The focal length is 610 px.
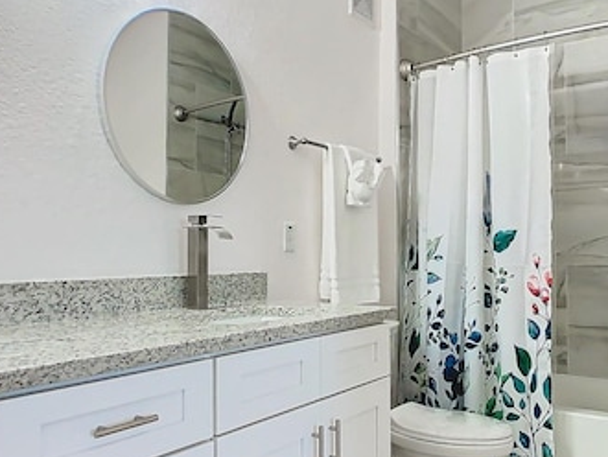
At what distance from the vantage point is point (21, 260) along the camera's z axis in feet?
4.52

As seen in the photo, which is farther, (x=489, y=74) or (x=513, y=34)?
(x=513, y=34)

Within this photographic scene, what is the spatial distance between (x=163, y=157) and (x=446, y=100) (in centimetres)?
138

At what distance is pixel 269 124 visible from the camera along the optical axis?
6.96 feet

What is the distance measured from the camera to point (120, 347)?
1055 mm

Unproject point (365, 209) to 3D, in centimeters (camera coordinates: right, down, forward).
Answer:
(24, -7, 240)

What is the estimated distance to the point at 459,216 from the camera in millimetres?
2578

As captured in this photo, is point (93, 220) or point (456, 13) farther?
point (456, 13)

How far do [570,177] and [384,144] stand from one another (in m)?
1.07

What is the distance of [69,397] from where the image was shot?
36.8 inches

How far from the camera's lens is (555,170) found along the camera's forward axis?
124 inches

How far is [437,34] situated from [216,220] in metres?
1.82

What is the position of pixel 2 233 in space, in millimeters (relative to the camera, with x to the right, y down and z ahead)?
(-670, 11, 1349)

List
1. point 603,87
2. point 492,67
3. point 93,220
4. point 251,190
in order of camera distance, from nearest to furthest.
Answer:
point 93,220
point 251,190
point 492,67
point 603,87

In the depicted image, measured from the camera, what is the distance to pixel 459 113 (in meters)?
2.58

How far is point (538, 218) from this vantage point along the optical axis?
2.36 m

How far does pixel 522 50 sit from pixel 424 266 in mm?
953

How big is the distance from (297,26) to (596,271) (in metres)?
1.90

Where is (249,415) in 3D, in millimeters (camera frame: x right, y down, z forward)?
(-116, 398, 1282)

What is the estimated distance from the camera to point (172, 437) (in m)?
1.11

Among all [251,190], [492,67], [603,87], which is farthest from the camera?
[603,87]

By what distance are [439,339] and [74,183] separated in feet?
5.46

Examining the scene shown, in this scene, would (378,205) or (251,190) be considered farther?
(378,205)
